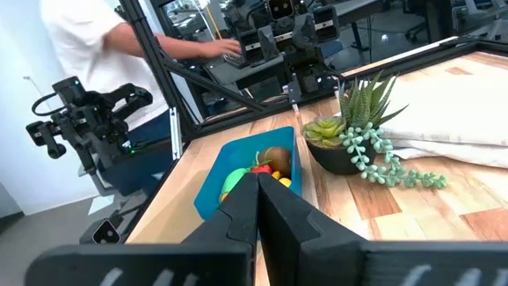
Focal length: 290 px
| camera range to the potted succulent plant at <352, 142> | 0.366 meters. |
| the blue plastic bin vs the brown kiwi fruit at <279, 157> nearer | The brown kiwi fruit. |
